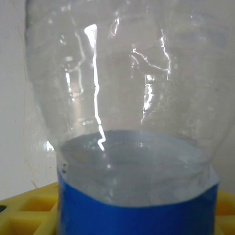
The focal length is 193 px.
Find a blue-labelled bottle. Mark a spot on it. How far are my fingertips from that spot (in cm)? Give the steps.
Where the fingertips would meet: at (129, 186), depth ~ 9.4 cm
Blue-labelled bottle: at (132, 98), depth ~ 17.1 cm
Ahead = object depth - fingertip depth = 17.1 - 9.4 = 7.7 cm
Right of the fingertips ~ 0.4 cm
Down from the fingertips ~ -5.0 cm
Total distance = sqrt(ahead**2 + right**2 + down**2) = sqrt(7.7**2 + 0.4**2 + (-5.0)**2) = 9.2 cm
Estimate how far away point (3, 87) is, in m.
0.19
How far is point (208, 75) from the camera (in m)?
0.16
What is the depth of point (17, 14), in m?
0.20
